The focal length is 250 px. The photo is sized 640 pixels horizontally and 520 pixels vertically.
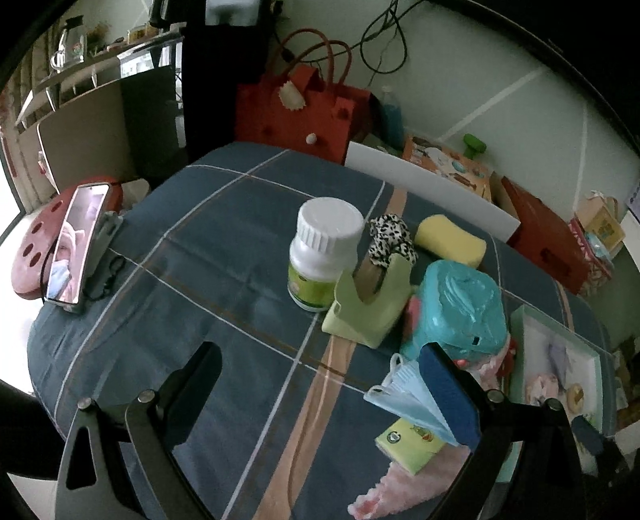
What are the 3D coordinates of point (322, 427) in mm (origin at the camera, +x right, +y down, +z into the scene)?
(2, 134, 166)

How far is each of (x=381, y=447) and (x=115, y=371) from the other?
243 millimetres

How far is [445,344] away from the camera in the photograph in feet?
0.514

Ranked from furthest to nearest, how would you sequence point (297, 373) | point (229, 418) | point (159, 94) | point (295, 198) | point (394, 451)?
point (159, 94), point (295, 198), point (297, 373), point (229, 418), point (394, 451)

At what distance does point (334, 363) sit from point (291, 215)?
0.640ft

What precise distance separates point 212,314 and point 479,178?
617 millimetres

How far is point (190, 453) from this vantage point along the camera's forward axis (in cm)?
13.0

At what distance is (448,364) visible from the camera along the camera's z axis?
0.274 ft

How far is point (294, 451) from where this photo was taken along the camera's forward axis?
0.489 feet

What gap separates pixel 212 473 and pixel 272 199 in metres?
0.328

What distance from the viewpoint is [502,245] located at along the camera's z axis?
38.5 centimetres

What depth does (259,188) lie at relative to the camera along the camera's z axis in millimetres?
348

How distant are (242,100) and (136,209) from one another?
0.350m

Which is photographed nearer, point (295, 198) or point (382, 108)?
point (295, 198)

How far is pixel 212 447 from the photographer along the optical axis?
13.8 centimetres

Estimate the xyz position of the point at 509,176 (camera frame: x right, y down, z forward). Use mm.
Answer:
(603, -279, 584)

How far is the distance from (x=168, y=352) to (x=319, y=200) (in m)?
0.189

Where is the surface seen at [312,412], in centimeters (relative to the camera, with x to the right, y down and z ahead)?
(-0.6, 12.3, 17.4)

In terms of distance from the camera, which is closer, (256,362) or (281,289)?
(256,362)

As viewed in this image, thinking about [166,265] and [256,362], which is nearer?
[256,362]

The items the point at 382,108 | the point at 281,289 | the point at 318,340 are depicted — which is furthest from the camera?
the point at 382,108

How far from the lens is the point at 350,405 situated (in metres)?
0.181

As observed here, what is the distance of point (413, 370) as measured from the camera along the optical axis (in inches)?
6.60
